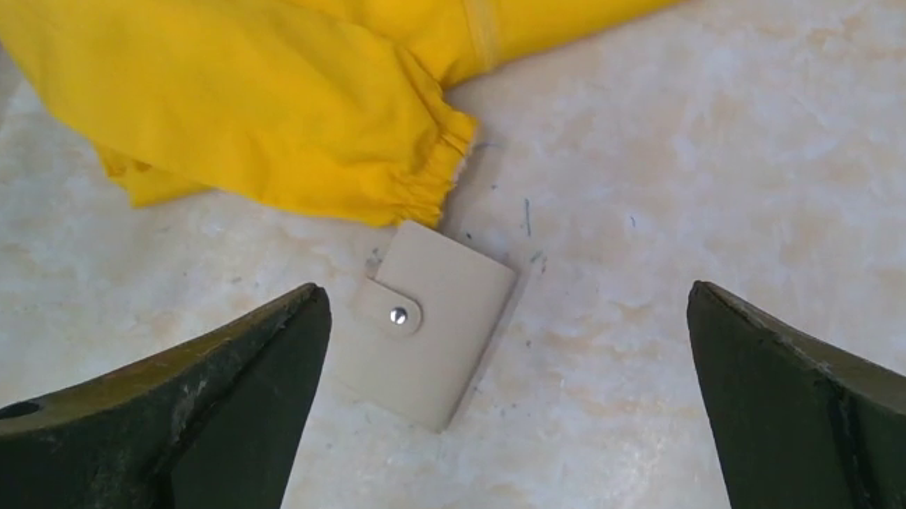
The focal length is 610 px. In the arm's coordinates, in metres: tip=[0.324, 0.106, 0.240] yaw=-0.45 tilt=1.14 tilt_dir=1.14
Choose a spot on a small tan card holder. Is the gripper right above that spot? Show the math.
Small tan card holder: pixel (413, 335)
Spot straight below the gripper: (522, 342)
Gap right in the image: about -0.063 m
Gap up in the image: about 0.003 m
Image right, in the arm's axes = (cos(yaw), sin(yaw)) = (cos(-0.45), sin(-0.45)) = (0.900, -0.435)
Image up, in the arm's axes = (-sin(yaw), cos(yaw)) = (0.435, 0.900)
Move = gap right * image right + gap up * image up = -0.063 * (0.900, -0.435) + 0.003 * (0.435, 0.900) = (-0.055, 0.030) m
Goal = tip + move = (0.324, 0.106) + (-0.055, 0.030) = (0.269, 0.136) m
Distance to move = sqrt((-0.055)^2 + 0.030^2) = 0.063 m
Lined up (within 0.02 m)? 0.063 >= 0.02, so no
